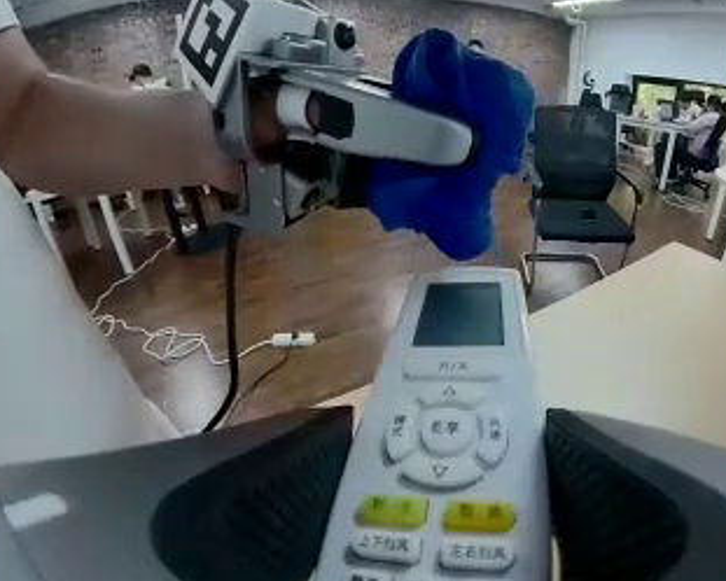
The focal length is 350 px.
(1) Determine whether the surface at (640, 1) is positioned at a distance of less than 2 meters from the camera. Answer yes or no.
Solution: no
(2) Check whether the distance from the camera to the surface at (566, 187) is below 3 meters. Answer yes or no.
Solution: yes
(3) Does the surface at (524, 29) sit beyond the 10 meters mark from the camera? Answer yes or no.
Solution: no
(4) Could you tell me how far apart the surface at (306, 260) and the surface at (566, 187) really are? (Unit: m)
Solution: 1.61
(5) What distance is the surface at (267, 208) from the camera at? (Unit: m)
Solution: 0.21
